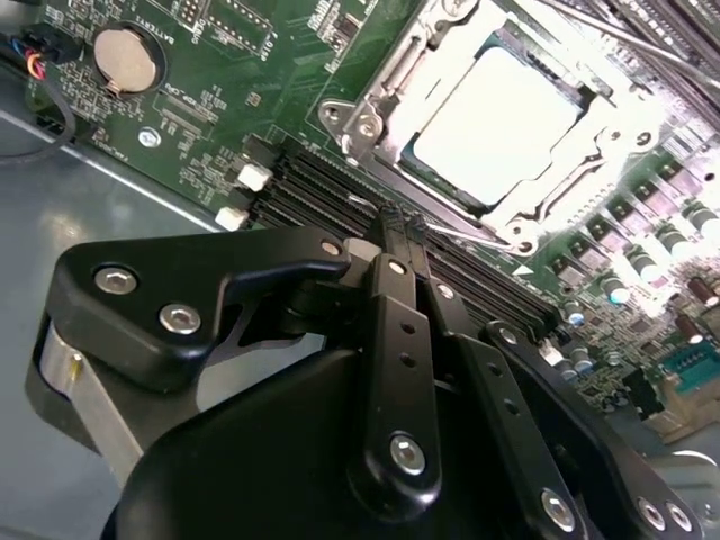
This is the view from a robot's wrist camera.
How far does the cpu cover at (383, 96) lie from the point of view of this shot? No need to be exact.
15 cm
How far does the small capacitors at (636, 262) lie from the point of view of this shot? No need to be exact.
18 cm
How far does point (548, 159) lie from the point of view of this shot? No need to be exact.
15 cm
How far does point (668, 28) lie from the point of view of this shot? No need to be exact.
13 cm
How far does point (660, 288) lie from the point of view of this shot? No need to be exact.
19 cm
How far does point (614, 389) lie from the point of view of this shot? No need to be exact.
23 cm
